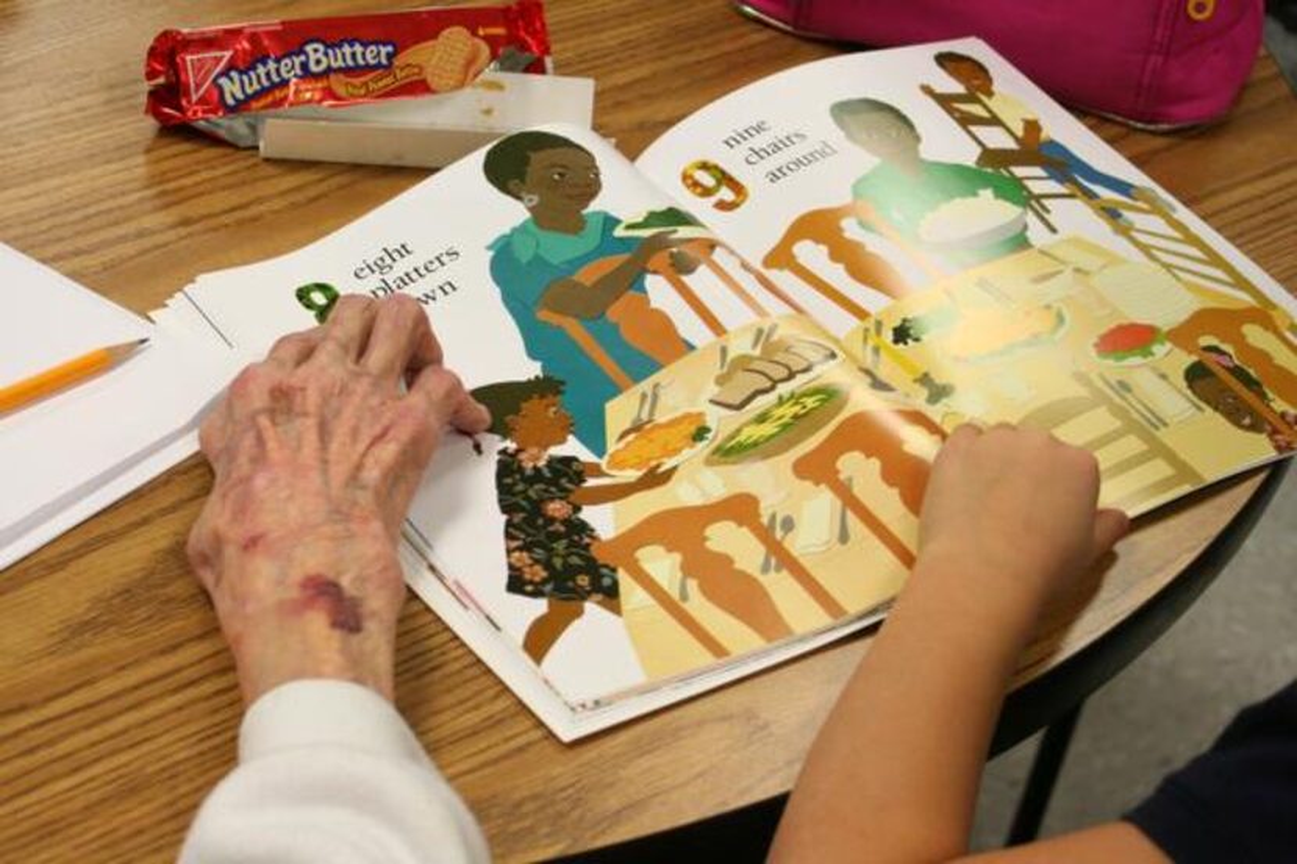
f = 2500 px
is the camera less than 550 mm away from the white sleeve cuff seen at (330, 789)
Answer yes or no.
no
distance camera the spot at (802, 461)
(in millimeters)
1167 mm
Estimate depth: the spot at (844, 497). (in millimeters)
1155 mm
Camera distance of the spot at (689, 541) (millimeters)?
1132 mm
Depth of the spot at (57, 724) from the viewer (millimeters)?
1064 mm
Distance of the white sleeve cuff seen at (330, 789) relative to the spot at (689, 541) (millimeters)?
219 mm
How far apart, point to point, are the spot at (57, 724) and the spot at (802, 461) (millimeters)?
357 mm
